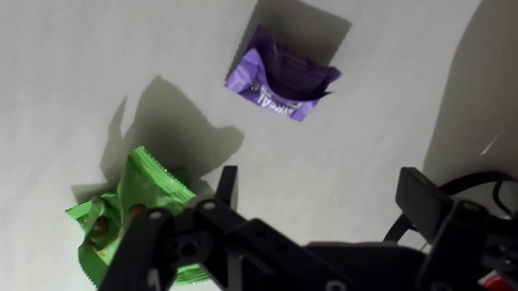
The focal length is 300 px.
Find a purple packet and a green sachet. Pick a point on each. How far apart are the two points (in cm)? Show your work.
Purple packet: pixel (277, 79), depth ≈ 18.7 cm
Green sachet: pixel (150, 188), depth ≈ 19.6 cm
Offset across the image ≈ 10.9 cm
Depth offset = 19.6 − 18.7 = 0.9 cm
Total distance = √(offset across the image² + depth offset²) = √(10.9² + 0.9²) = 10.9 cm
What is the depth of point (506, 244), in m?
0.111
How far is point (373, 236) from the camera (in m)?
0.318
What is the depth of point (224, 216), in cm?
10.8
